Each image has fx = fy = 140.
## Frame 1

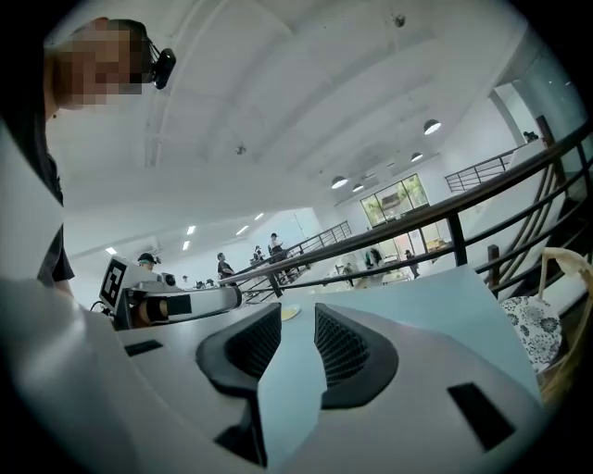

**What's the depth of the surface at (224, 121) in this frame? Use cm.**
201

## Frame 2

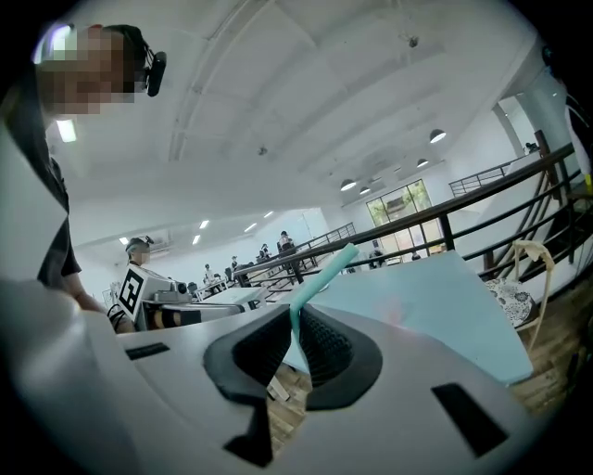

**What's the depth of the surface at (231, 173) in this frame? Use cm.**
307

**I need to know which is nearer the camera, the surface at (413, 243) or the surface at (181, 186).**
surface at (181, 186)

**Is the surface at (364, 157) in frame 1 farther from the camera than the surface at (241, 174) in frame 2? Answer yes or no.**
Yes

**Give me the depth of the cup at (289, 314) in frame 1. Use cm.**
74

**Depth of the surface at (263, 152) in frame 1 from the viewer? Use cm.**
347

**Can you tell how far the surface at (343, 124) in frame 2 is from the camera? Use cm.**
316

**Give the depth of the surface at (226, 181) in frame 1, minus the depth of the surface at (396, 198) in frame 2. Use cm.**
-281

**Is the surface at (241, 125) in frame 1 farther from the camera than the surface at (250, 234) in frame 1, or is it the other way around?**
surface at (250, 234) in frame 1

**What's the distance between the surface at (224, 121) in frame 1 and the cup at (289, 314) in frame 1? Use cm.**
318

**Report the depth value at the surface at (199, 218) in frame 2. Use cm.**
240

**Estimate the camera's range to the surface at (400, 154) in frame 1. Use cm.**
471

